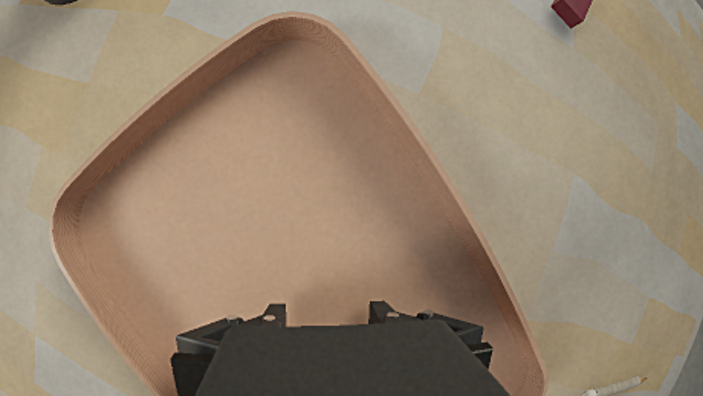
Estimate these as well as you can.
Operator: Work out how far the block seen at (573, 0) is from the camera's viewpoint. (Unit: centimeters)
Robot: Roughly 16.1 centimetres
Operator: how far apart the tray seen at (277, 210) and the pen seen at (612, 389)
(Unit: centimeters)
Robot: Roughly 29.3 centimetres
Operator: is the tray seen at (277, 210) closer than 10 centimetres to the camera
Reply YES or NO.
Robot: NO
Operator: What is the true 3D distance from the block seen at (573, 0) to the spot at (80, 262)? (Unit: centimeters)
Robot: Roughly 33.0 centimetres
